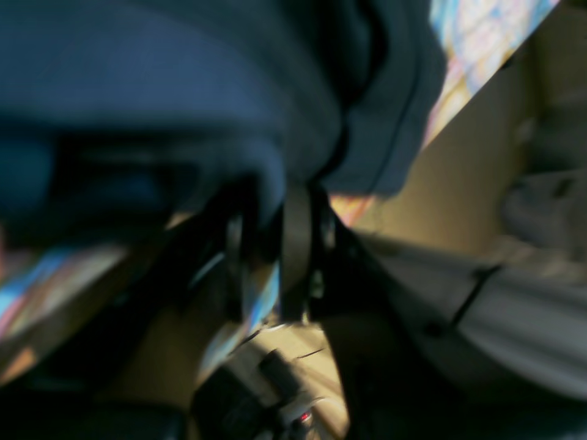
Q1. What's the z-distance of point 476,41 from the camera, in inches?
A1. 6.1 inches

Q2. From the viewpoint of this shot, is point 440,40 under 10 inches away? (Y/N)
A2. Y

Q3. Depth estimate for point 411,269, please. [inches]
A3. 8.4 inches

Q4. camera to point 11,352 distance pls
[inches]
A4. 3.1 inches

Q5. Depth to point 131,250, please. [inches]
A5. 3.4 inches

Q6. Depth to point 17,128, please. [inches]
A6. 2.7 inches

